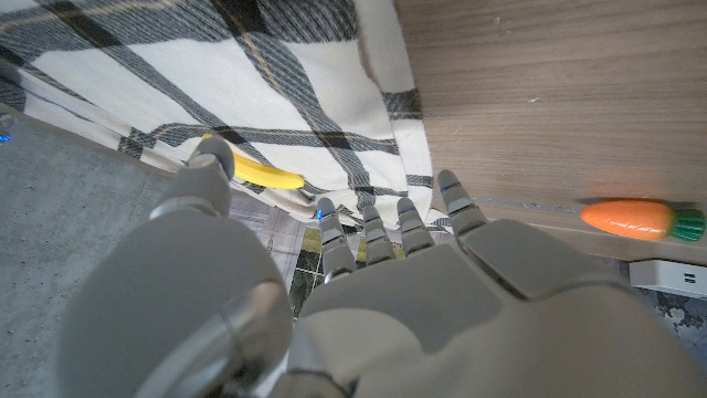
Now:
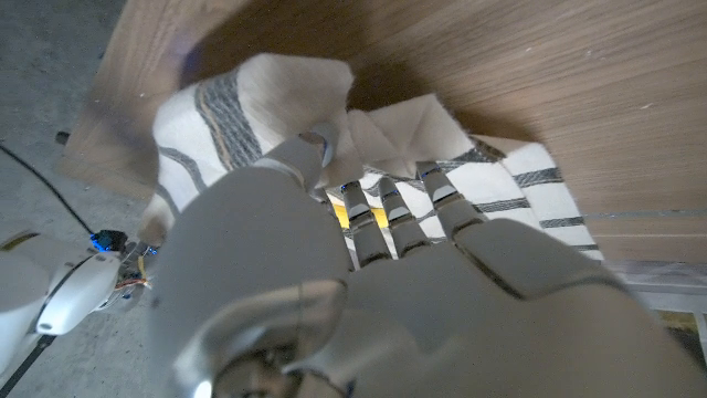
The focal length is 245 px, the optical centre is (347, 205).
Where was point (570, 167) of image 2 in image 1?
[468, 150]
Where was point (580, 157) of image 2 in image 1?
[476, 141]
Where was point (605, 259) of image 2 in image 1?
hidden
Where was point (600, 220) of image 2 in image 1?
[484, 204]
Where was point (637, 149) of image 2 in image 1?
[519, 143]
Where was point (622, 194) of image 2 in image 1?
[502, 183]
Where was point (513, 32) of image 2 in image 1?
out of view
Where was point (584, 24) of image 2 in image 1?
out of view
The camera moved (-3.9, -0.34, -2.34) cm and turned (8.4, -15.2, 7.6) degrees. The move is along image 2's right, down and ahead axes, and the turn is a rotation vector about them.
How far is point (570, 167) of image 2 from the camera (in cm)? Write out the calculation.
In image 1: (468, 150)
Lens distortion: small
Corrected for the turn = (468, 150) rotated by (-8.4, 15.2, -7.6) degrees = (550, 158)
Parallax in x = 550 - 570 = -20 px
Pixels from centre = 550 - 347 = 203 px
Depth = (focal length * move right - pixels from centre * move ahead) / parallax = (245 * (-3.9) - 203 * (-2.34)) / (-20) = (-955.5 - (-475.02)) / (-20) = -480.48 / (-20) = 24.0 cm
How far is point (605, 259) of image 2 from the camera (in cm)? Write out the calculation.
In image 1: hidden, so can't triangulate
Depth ≈ 50.4 cm
